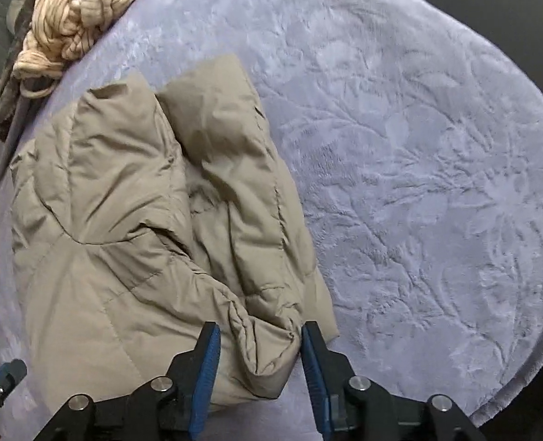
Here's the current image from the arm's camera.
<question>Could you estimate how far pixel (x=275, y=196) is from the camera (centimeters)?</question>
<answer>15.3 centimeters</answer>
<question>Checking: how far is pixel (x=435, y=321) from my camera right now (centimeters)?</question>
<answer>15.8 centimeters</answer>
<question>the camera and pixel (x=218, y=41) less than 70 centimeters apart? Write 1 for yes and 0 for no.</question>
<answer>1</answer>
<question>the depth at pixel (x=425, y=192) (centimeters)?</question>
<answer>18.0 centimeters</answer>
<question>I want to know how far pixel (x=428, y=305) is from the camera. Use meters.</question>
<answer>0.162 meters</answer>
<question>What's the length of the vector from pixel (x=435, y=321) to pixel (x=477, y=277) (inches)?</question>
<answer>1.7 inches</answer>
